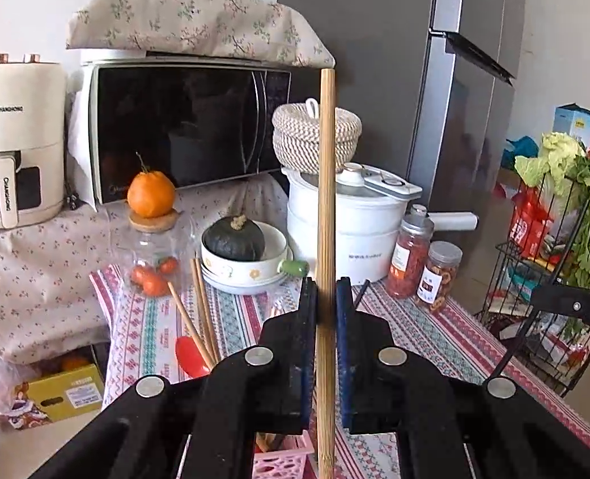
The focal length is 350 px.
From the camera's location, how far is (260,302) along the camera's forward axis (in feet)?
1.901

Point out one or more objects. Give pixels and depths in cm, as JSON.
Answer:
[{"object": "red spoon", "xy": [190, 355], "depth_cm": 27.4}, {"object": "light wooden chopstick", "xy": [327, 184], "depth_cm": 14.4}, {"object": "patterned tablecloth", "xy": [419, 343], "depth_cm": 51.4}, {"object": "pink perforated holder", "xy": [280, 465], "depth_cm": 25.5}, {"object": "microwave", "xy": [192, 133], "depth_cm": 64.8}]

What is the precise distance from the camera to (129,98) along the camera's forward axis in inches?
20.29

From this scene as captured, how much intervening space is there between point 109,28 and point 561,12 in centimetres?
301.0

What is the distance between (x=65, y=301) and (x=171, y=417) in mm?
669

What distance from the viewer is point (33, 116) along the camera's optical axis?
17.71 inches

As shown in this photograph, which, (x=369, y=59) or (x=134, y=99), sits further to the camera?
(x=369, y=59)

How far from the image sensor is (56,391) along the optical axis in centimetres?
54.8

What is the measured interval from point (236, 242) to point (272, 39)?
426 mm

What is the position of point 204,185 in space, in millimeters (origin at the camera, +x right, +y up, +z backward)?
(-203, 118, -759)

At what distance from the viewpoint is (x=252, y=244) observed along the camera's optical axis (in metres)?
0.575

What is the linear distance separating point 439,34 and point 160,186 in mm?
662

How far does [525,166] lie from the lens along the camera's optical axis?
19.57 inches

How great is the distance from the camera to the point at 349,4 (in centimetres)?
76.2

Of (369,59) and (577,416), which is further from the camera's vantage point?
(369,59)

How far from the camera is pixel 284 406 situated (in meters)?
0.072

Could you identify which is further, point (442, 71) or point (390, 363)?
point (442, 71)

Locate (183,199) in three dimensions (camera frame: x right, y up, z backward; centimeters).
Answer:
(-24.2, 8.4, -73.0)
